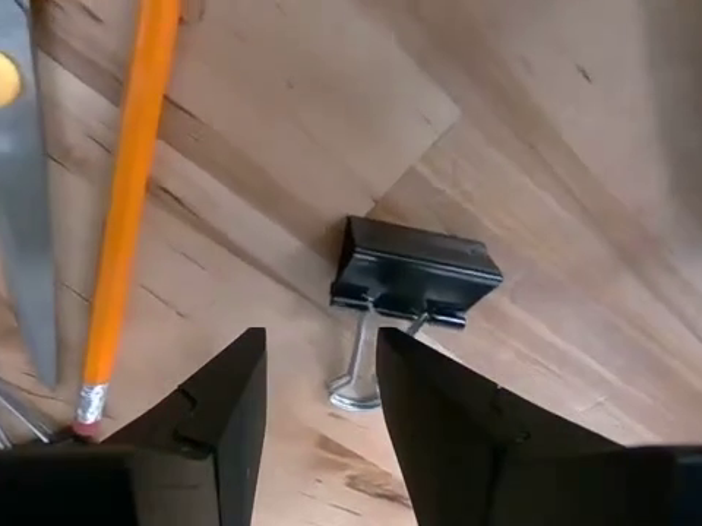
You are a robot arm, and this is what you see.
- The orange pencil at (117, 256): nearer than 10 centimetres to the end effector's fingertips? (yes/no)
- yes
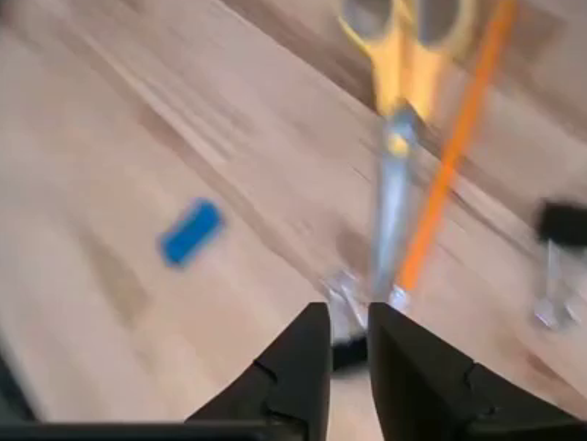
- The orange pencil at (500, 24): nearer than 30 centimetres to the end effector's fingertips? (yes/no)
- yes
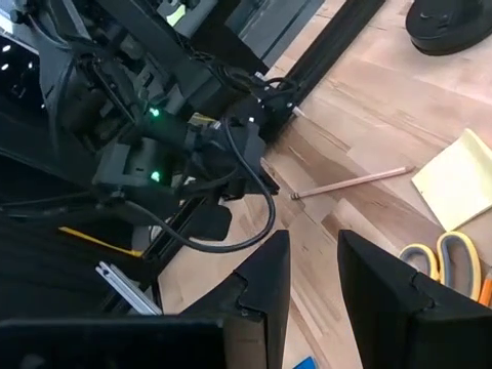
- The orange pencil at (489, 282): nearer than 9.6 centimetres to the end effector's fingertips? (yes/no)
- no
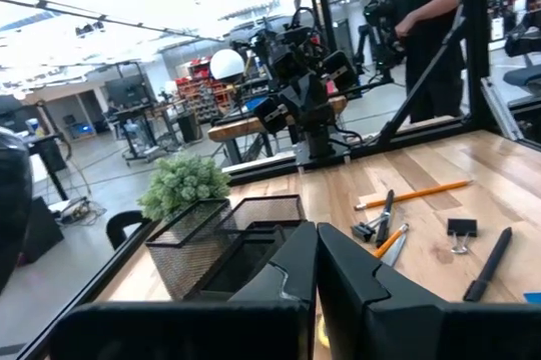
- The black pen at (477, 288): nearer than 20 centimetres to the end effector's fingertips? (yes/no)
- no
